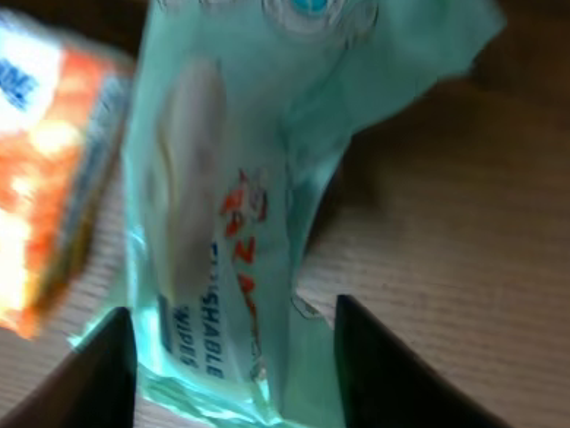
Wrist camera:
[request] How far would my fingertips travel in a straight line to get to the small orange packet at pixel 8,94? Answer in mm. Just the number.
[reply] 69
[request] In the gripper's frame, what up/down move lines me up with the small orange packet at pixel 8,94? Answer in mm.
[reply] 44 up
